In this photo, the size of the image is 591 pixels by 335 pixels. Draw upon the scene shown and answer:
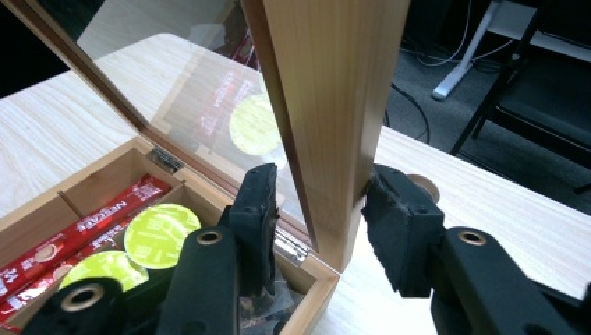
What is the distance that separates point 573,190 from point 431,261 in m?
1.594

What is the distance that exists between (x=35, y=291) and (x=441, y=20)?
5.772ft

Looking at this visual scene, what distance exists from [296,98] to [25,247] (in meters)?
0.289

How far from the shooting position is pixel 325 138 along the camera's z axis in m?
0.073

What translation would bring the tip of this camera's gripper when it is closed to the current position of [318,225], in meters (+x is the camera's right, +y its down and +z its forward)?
(0.002, 0.020, 0.027)

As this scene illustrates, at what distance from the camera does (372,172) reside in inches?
3.78

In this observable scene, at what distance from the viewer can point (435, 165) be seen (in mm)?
392

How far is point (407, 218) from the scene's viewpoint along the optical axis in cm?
7.3

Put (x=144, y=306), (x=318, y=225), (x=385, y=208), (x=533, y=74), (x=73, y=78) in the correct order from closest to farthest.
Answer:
(x=144, y=306)
(x=385, y=208)
(x=318, y=225)
(x=73, y=78)
(x=533, y=74)

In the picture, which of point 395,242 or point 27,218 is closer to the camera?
point 395,242

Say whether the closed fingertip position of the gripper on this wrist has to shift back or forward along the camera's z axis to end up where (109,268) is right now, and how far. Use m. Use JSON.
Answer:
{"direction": "forward", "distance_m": 0.096}

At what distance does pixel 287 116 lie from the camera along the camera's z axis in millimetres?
75

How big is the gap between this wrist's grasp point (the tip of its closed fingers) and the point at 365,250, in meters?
0.219

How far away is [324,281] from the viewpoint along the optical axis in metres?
0.209

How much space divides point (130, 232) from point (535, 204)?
43.0cm

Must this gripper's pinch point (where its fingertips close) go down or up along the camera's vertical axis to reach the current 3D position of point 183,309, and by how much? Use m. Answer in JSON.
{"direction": "down", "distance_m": 0.017}

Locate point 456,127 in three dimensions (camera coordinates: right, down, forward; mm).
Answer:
(772, -188, 1441)

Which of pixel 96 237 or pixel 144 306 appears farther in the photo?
pixel 96 237

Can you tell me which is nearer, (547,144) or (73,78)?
(73,78)

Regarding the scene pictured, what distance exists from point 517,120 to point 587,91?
0.862 feet

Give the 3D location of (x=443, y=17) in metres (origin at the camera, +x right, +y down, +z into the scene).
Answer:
(0.731, -0.733, 1.475)

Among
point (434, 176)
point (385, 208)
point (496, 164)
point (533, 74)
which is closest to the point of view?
point (385, 208)

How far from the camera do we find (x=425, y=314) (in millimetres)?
268

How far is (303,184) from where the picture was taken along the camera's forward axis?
0.328ft

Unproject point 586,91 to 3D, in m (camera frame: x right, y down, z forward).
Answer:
(0.880, -0.228, 0.912)

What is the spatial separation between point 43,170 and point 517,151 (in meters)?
1.642

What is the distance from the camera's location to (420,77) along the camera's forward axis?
5.617 ft
